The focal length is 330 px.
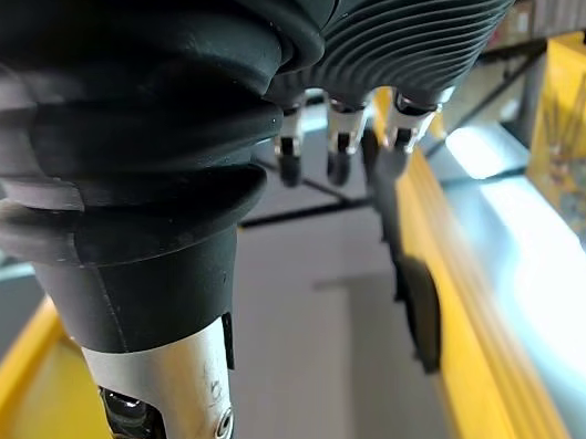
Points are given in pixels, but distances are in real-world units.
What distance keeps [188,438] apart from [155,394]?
0.062ft

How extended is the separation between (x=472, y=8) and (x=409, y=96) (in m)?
0.049

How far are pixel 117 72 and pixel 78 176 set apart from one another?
0.018 metres

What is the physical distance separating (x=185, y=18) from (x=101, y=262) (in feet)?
0.144

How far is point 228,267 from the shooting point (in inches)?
3.49

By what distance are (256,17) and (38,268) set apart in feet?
0.211

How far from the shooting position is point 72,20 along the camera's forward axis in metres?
0.042

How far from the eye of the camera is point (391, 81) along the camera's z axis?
12.0 cm

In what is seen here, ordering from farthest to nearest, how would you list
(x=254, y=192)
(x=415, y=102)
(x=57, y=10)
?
(x=415, y=102), (x=254, y=192), (x=57, y=10)

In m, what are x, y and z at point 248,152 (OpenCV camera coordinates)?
(-0.010, -0.015, 0.075)

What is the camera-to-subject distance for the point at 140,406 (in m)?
0.082

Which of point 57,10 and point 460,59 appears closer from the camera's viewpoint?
point 57,10

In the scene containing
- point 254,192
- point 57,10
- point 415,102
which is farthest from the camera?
point 415,102

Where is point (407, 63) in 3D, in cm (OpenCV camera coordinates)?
(3.7, -5.0, 10.8)

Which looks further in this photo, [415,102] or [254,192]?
[415,102]

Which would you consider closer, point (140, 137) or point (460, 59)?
point (140, 137)

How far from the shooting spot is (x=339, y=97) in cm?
13.7

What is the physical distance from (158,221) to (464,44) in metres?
0.098

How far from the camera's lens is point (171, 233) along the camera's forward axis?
0.064 meters

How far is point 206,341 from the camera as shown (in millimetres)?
88

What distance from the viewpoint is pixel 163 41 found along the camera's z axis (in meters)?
0.049

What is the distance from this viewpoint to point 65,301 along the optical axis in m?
0.072

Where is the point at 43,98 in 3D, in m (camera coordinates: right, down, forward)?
(-0.037, -0.018, 0.050)
